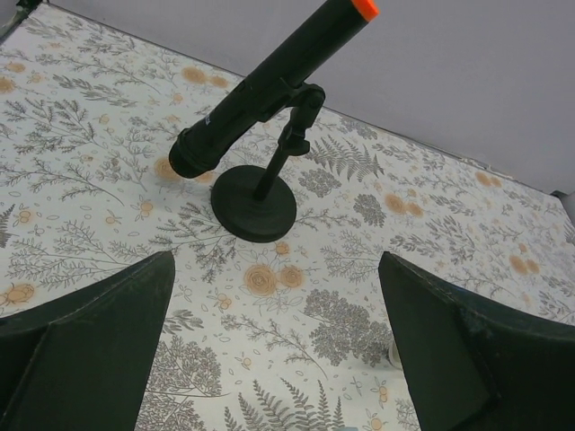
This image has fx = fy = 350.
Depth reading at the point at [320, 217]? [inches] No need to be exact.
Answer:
The camera is separated from the point at [320, 217] by 20 inches.
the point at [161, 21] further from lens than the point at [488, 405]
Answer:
Yep
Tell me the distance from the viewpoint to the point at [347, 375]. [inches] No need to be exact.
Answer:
The image puts the point at [347, 375] at a depth of 15 inches.
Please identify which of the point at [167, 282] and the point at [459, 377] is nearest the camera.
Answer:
Between the point at [459, 377] and the point at [167, 282], the nearer to the camera turns out to be the point at [459, 377].
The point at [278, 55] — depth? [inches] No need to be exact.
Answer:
The estimated depth of the point at [278, 55] from the camera is 11 inches.
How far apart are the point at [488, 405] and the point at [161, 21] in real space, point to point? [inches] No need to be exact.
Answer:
The point at [488, 405] and the point at [161, 21] sit about 26 inches from each other.
